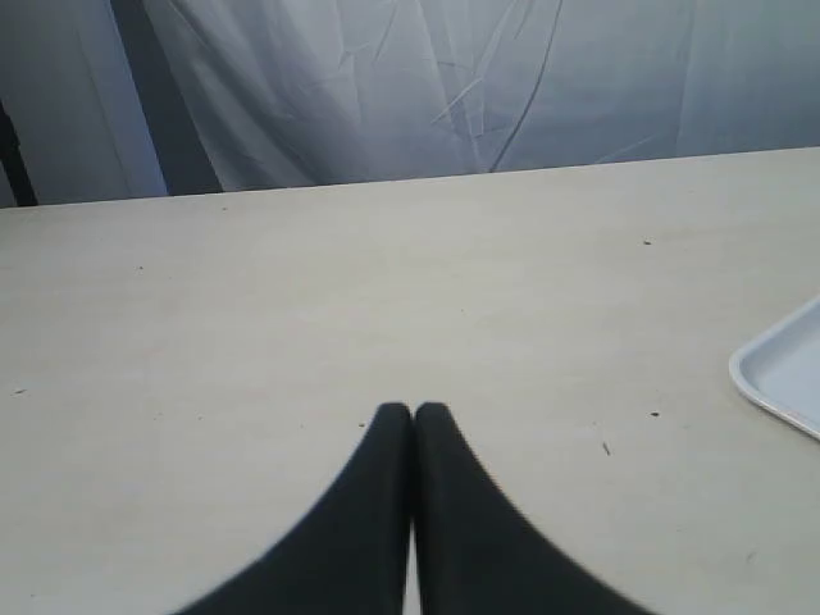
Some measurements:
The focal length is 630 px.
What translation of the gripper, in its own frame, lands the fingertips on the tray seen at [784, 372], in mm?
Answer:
230 mm to the right, 119 mm down, 246 mm forward
